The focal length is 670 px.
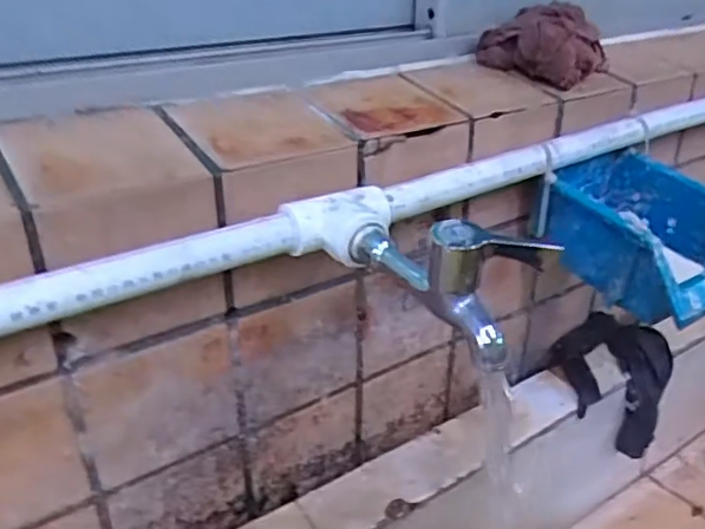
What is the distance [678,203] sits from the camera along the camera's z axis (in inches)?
23.08

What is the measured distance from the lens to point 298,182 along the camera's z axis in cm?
44.7

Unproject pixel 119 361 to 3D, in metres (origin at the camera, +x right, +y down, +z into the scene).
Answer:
(-0.145, 0.061, 0.428)

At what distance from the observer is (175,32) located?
0.494 m

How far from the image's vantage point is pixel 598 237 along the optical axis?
537mm

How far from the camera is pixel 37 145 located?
0.407 m

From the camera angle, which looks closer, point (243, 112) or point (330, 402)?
point (243, 112)

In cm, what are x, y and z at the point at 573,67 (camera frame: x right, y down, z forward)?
(19.3, -17.2, 57.3)

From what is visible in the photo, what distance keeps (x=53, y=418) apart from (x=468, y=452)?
33.1cm

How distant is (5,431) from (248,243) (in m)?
0.176

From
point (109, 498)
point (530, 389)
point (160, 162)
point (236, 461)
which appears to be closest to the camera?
point (160, 162)

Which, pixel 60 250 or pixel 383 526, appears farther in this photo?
pixel 383 526

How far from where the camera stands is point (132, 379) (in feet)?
1.436

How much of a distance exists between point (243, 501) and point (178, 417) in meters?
0.116

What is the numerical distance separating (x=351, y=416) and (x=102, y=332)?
23.7cm

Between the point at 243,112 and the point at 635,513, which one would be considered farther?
the point at 635,513

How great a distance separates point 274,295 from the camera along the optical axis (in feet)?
1.566

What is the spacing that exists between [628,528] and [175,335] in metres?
0.576

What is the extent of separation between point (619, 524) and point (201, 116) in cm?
62.9

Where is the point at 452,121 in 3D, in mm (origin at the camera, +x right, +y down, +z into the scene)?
(78, -111, 514)

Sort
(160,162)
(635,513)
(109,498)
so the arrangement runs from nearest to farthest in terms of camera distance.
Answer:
(160,162) < (109,498) < (635,513)

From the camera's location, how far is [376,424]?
0.599 meters

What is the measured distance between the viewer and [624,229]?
49.9cm
